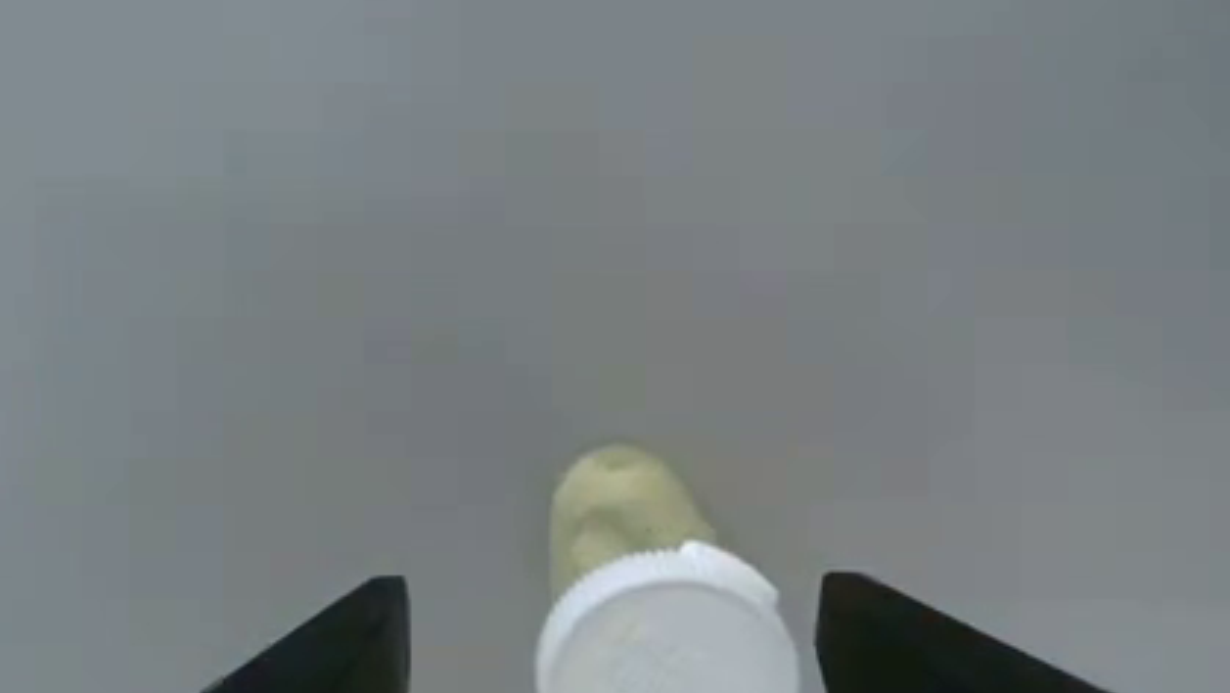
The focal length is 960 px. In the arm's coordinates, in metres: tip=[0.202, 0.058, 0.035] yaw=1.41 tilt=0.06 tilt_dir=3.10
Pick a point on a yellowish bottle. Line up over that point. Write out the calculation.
Yellowish bottle: at (647, 638)
Where the gripper would land: (644, 634)
Offset right in the image ≈ -0.001 m
Offset up in the image ≈ 0.007 m
Image right, in the arm's axes = (cos(yaw), sin(yaw)) = (cos(1.41), sin(1.41)) = (0.160, 0.987)
Image up, in the arm's axes = (-sin(yaw), cos(yaw)) = (-0.987, 0.160)
Move = offset right · image right + offset up · image up = -0.001 · (0.160, 0.987) + 0.007 · (-0.987, 0.160) = (-0.007, 0.000) m
Goal = tip + move = (0.202, 0.058) + (-0.007, 0.000) = (0.195, 0.058) m
Length of the move = √((-0.007)² + 0.000²) = 0.007 m
Already lined up (within 0.02 m)? 0.007 < 0.02, so yes
